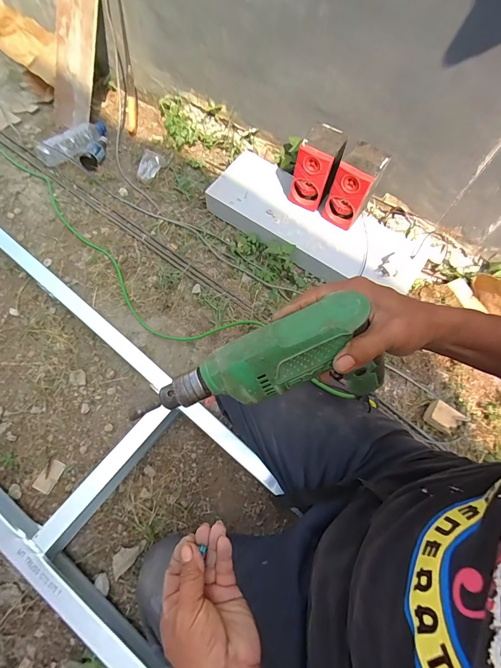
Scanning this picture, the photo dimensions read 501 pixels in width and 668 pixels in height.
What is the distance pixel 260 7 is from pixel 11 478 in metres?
1.112

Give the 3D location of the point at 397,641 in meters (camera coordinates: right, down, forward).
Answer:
(0.106, 0.223, 0.240)

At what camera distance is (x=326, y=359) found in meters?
0.311

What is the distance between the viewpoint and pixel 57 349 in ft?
2.672

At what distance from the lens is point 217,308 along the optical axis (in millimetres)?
847

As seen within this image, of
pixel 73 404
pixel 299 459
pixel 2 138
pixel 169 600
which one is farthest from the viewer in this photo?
pixel 2 138

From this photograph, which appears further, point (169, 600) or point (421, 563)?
point (169, 600)

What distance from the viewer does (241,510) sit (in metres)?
0.720

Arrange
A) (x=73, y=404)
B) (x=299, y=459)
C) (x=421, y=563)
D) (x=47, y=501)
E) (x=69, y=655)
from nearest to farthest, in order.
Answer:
(x=421, y=563), (x=299, y=459), (x=69, y=655), (x=47, y=501), (x=73, y=404)

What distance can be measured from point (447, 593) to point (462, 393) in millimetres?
695

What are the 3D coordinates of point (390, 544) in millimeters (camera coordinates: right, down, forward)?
(123, 185, 292)

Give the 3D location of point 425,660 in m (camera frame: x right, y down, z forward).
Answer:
(0.116, 0.216, 0.220)

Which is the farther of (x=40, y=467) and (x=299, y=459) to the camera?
(x=40, y=467)

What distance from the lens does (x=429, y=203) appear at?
82.5 centimetres

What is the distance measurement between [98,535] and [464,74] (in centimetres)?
114.3

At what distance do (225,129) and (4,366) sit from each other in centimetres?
91.0

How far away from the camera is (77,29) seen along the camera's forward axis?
0.971m

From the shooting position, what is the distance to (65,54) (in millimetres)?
1009

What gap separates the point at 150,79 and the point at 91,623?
1.389 meters

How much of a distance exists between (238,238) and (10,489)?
798mm

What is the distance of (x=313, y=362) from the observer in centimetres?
31.1

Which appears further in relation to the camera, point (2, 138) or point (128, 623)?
point (2, 138)

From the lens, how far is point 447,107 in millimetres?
696
